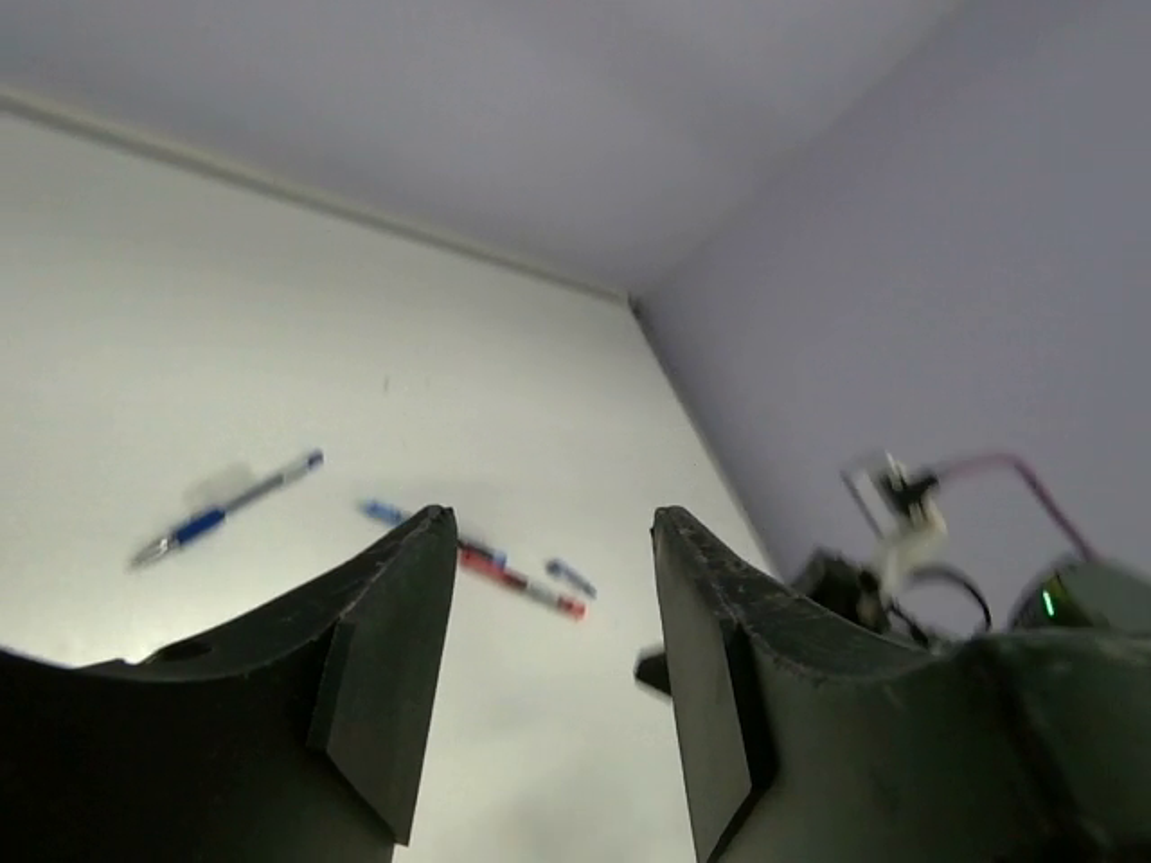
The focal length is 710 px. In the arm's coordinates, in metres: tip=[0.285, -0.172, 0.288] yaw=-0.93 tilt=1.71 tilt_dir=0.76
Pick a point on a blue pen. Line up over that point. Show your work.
Blue pen: pixel (205, 520)
Spot straight below the gripper: below the image
Gap right in the image ≈ -0.043 m
Gap up in the image ≈ 0.160 m
Image right, in the arm's axes = (cos(yaw), sin(yaw)) = (cos(-0.93), sin(-0.93)) = (0.598, -0.802)
Image up, in the arm's axes = (-sin(yaw), cos(yaw)) = (0.802, 0.598)
Move = gap right × image right + gap up × image up = -0.043 × (0.598, -0.802) + 0.160 × (0.802, 0.598) = (0.103, 0.130) m
Target = tip + move = (0.285, -0.172) + (0.103, 0.130) = (0.388, -0.042) m
Distance to move = √(0.103² + 0.130²) = 0.166 m
Already lined up (within 0.02 m)? 0.166 ≥ 0.02, so no
